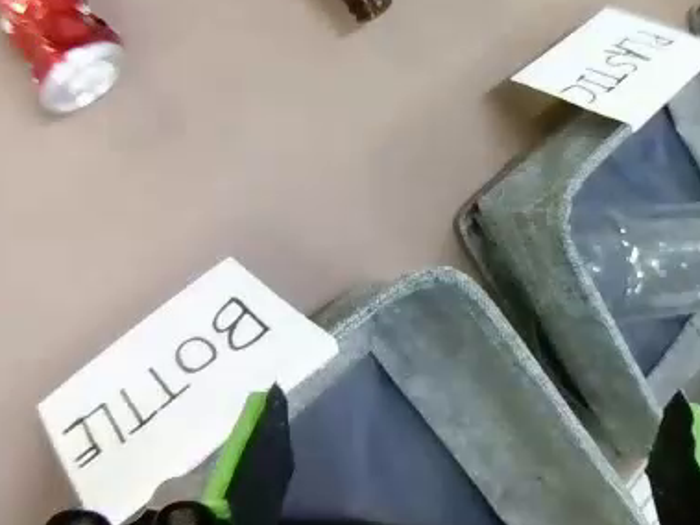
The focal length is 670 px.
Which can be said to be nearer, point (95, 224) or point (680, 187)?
point (95, 224)

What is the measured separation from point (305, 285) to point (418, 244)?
0.081 m

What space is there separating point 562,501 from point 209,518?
0.312m

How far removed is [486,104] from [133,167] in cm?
24.8

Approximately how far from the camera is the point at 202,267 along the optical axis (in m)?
0.367

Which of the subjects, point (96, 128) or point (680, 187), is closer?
point (96, 128)

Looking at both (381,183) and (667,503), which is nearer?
(667,503)

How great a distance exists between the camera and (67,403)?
303 millimetres

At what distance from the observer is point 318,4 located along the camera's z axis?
1.375 feet

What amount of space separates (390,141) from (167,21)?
161 mm

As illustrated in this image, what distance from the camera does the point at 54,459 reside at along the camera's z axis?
12.37 inches

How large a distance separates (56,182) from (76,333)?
0.084 m

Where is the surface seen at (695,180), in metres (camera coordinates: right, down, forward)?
(0.294, -0.072, 0.515)

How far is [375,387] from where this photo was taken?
0.383 meters

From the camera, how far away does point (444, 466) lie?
391mm

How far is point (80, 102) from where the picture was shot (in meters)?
0.349

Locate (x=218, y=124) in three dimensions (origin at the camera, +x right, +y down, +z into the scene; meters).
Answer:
(-0.078, -0.081, 0.383)

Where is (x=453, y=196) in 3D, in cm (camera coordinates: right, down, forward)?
(6.8, -4.4, 43.6)

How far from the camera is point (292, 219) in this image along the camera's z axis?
392 mm

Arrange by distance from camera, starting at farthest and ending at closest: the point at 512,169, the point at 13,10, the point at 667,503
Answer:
1. the point at 512,169
2. the point at 13,10
3. the point at 667,503

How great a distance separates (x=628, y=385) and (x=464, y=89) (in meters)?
0.233

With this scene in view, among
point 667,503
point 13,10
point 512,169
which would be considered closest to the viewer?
point 667,503

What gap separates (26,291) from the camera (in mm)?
330
